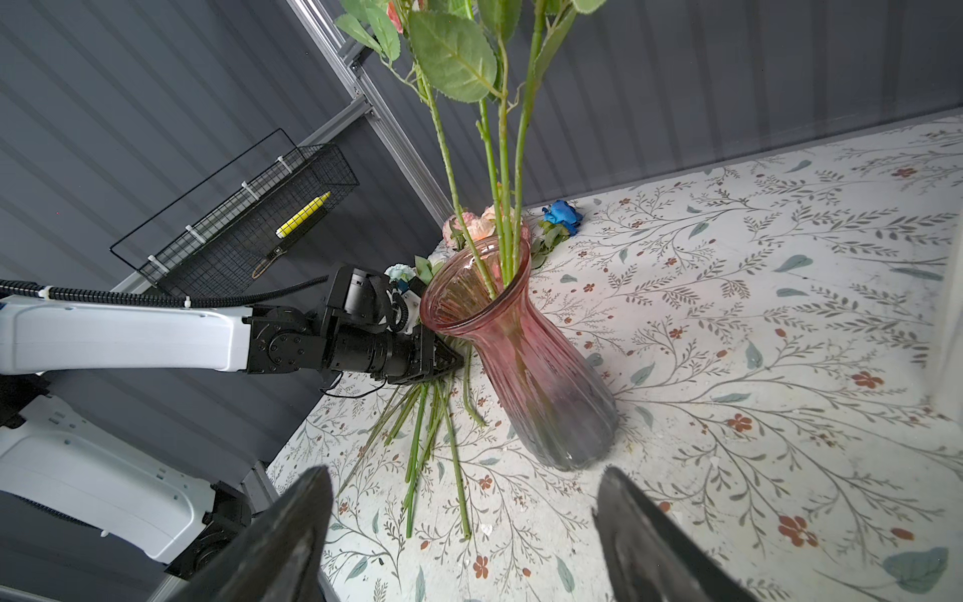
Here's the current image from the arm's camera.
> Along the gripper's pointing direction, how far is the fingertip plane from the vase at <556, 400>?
6.1 inches.
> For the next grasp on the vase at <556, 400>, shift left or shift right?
Right.
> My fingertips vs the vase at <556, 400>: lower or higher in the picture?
Lower.
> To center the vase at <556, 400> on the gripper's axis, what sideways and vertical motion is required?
Right 3.2 inches and down 4.6 inches.
